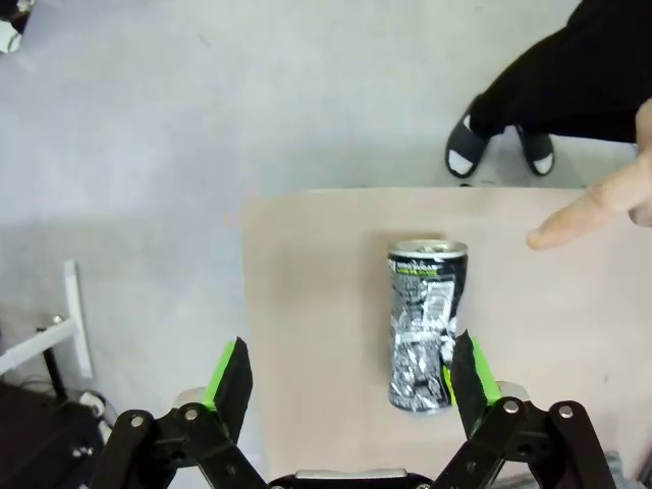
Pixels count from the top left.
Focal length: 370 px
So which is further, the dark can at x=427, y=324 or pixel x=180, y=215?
pixel x=180, y=215
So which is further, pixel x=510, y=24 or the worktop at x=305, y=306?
pixel x=510, y=24
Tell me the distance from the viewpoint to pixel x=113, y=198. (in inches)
45.1 inches
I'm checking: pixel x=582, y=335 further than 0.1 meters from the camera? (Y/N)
Y
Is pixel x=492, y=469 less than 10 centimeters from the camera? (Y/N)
Y
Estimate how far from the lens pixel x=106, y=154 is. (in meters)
1.123 meters
